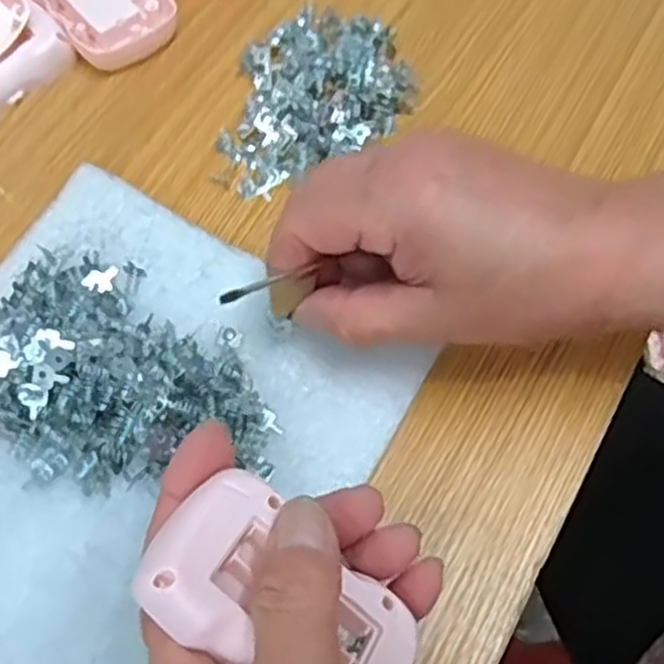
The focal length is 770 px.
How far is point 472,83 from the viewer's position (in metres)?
0.416

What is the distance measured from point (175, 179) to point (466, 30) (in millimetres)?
184

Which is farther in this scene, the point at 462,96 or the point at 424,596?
the point at 462,96

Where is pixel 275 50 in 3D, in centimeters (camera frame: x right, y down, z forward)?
(-2.9, -14.3, 40.4)

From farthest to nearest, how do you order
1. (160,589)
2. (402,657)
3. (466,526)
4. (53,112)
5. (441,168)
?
1. (53,112)
2. (466,526)
3. (441,168)
4. (402,657)
5. (160,589)

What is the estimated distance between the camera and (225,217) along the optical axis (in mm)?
363

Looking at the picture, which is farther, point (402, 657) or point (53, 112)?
point (53, 112)

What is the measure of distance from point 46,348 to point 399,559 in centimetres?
15.6

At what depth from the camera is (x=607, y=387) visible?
12.87 inches

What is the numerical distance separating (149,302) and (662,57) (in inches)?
11.96

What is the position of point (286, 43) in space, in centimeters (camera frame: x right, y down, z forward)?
(-2.4, -14.7, 40.7)

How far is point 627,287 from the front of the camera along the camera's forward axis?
0.265 metres

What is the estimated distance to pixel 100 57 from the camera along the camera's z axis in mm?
401

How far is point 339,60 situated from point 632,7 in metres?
0.175

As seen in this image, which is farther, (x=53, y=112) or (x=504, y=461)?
(x=53, y=112)

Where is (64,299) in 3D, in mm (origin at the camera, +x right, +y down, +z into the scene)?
(-110, -13, 313)

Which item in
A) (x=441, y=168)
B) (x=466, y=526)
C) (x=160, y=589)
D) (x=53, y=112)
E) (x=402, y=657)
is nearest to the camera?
(x=160, y=589)

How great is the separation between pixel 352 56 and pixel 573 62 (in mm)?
121

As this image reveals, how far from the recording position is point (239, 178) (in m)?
0.371

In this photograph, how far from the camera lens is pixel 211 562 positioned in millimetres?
210

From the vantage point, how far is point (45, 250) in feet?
1.094

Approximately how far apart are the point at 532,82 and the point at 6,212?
273mm

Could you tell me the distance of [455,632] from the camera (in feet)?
0.901
